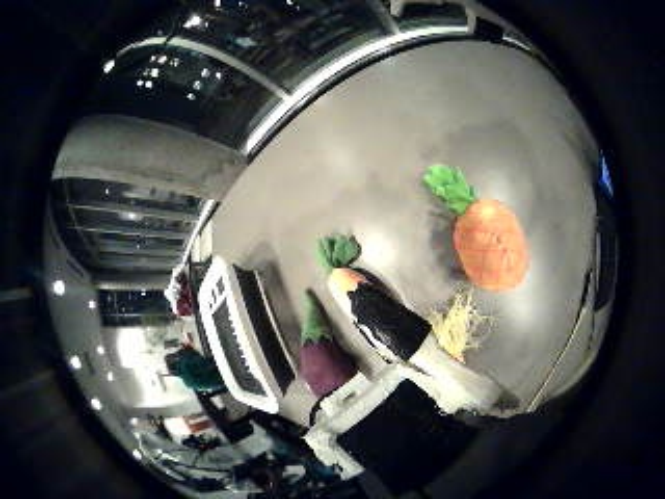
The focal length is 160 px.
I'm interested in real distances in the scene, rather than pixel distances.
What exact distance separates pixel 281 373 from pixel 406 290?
299 mm

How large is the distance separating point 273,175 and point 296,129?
152 millimetres

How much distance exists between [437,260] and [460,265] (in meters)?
0.034

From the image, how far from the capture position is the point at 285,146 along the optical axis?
0.398 meters

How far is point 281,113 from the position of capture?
113.5 cm

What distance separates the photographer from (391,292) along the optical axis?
230mm

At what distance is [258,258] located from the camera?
1.406ft

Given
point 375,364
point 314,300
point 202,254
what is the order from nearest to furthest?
point 375,364 → point 314,300 → point 202,254

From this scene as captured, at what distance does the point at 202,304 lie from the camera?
42.5 centimetres

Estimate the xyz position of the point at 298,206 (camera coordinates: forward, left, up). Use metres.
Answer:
(0.352, 0.072, 0.091)

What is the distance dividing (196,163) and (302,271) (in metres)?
1.455

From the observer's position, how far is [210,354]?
1032mm

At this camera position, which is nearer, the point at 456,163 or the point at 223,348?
the point at 456,163

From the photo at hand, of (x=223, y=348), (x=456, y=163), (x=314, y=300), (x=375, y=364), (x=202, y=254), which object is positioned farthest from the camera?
(x=202, y=254)

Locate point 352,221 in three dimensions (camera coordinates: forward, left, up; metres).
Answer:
(0.276, -0.041, 0.044)

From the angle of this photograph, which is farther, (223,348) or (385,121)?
(223,348)

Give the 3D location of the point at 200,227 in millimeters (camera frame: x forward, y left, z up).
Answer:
(2272, 2286, 330)

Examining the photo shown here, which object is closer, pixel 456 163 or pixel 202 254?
pixel 456 163

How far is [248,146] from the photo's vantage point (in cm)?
141.5

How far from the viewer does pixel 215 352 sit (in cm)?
37.3

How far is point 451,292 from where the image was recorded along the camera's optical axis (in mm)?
181

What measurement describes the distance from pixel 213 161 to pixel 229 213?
1.008 meters

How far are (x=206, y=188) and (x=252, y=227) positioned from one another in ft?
4.075
